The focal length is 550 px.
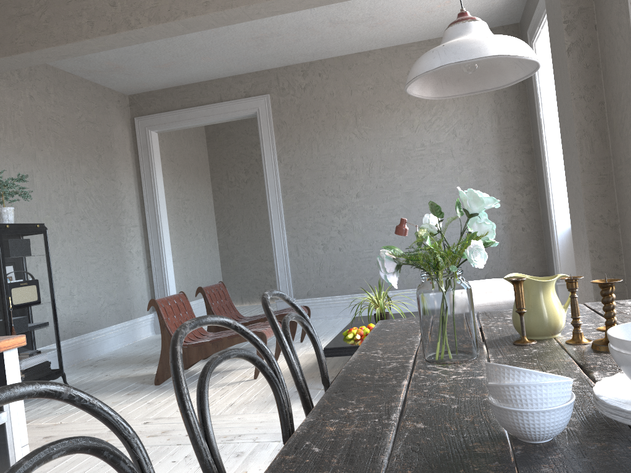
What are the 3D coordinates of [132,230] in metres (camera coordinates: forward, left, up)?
(7.24, 2.74, 0.09)

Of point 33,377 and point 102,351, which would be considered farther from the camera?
point 102,351

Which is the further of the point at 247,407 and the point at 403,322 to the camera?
the point at 247,407

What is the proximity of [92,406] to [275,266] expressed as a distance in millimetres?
6311

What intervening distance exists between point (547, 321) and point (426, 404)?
550 mm

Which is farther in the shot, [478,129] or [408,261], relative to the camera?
[478,129]

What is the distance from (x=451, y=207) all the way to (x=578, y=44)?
3.29 metres

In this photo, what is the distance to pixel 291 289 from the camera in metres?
7.06

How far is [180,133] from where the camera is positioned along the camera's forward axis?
8872 mm

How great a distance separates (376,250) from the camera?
270 inches

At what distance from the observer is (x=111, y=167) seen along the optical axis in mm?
6956

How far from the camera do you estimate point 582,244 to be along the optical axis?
3.67 m

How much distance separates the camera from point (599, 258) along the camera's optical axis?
3488 mm

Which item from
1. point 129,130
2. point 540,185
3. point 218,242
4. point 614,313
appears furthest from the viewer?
point 218,242

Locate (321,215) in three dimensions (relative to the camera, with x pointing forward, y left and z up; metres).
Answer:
(6.98, 0.23, 0.26)

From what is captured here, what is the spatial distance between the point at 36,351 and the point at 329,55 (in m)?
4.61

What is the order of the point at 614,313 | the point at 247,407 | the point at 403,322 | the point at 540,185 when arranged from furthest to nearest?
the point at 540,185
the point at 247,407
the point at 403,322
the point at 614,313

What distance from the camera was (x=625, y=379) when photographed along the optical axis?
91cm

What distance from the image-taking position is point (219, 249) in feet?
32.1

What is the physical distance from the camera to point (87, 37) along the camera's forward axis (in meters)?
4.19

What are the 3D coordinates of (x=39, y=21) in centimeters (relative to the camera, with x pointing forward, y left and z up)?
(428, 234, 169)

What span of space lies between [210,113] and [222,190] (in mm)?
2680

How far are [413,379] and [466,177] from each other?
568cm
